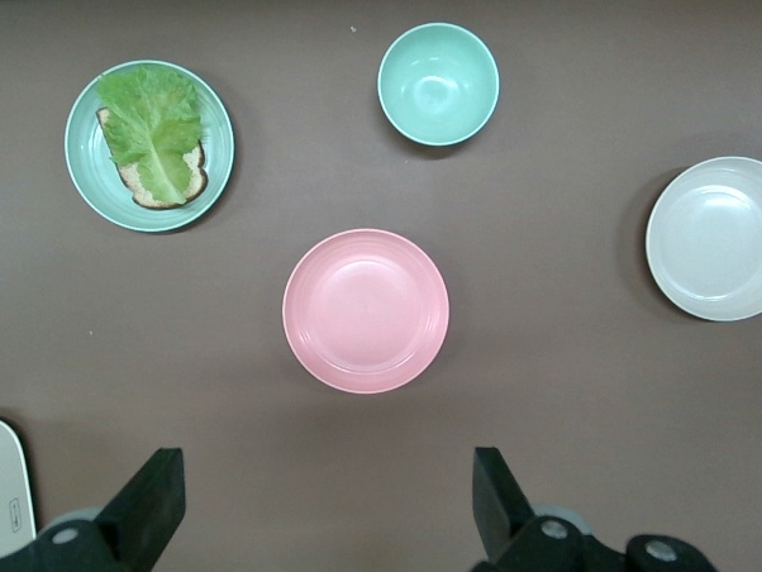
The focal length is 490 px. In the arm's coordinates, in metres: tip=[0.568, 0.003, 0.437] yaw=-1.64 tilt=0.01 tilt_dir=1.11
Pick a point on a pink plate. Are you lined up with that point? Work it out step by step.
Pink plate: at (366, 305)
Spot straight below the gripper: (356, 294)
Error right in the image ≈ 0.012 m
Error up in the image ≈ -0.014 m
Image right, in the arm's axes = (cos(yaw), sin(yaw)) = (cos(-1.64), sin(-1.64)) = (-0.069, -0.998)
Image up, in the arm's axes = (-sin(yaw), cos(yaw)) = (0.998, -0.069)
Move = error right · image right + error up · image up = 0.012 · (-0.069, -0.998) + (-0.014) · (0.998, -0.069) = (-0.015, -0.011) m
Goal = tip + move = (0.568, 0.003) + (-0.015, -0.011) = (0.553, -0.008) m
Length of the move = √((-0.015)² + (-0.011)²) = 0.019 m
Lined up (within 0.02 m)? 0.019 < 0.02, so yes
